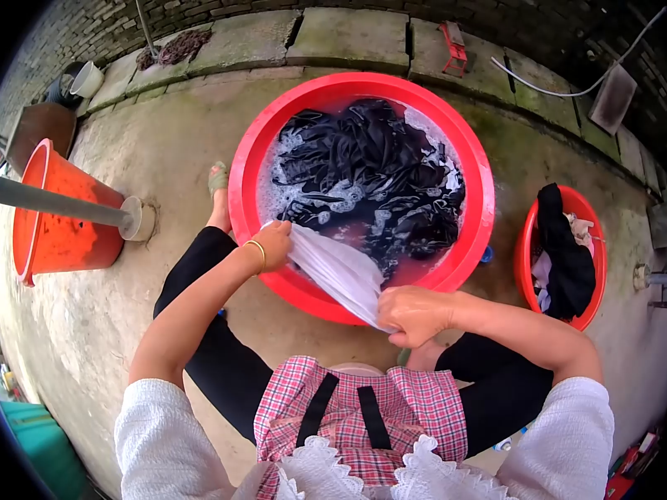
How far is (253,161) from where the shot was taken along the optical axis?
648 mm

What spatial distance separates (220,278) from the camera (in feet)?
1.12

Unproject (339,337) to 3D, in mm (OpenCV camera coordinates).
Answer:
(15, 274, 775)

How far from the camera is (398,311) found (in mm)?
329

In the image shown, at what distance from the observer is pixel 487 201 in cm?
60.4

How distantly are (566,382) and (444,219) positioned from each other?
0.54 metres

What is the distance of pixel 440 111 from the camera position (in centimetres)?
65.2

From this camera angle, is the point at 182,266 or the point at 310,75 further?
the point at 310,75

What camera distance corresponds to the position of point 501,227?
2.575 ft

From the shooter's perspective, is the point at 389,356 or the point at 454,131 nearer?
the point at 454,131

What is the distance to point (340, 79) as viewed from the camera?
2.195ft

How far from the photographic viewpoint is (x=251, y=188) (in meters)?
0.66

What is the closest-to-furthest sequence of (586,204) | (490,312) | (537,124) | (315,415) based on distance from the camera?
(490,312) → (315,415) → (586,204) → (537,124)

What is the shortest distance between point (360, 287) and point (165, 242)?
0.76m

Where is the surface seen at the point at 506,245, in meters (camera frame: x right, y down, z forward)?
(0.615, -0.016, 0.769)

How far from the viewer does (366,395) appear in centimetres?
43.0

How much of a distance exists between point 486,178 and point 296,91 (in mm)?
608

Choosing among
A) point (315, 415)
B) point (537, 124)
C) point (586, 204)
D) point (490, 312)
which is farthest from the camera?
point (537, 124)

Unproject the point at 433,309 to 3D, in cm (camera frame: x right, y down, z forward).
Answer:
(13.0, 7.9, 31.5)

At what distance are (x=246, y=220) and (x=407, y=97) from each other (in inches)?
24.29

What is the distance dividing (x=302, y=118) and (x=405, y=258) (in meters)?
0.51

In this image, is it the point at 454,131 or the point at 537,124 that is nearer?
the point at 454,131

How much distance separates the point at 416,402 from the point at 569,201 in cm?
90.1
